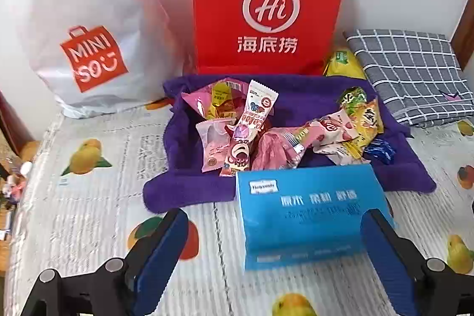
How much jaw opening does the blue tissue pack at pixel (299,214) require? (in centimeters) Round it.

About 10 centimeters

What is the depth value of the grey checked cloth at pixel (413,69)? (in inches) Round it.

About 20 inches

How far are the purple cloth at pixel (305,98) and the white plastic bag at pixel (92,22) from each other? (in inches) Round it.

About 14 inches

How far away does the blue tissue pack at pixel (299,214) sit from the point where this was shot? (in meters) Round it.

About 0.23 meters

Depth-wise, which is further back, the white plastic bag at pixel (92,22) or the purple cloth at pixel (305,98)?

The purple cloth

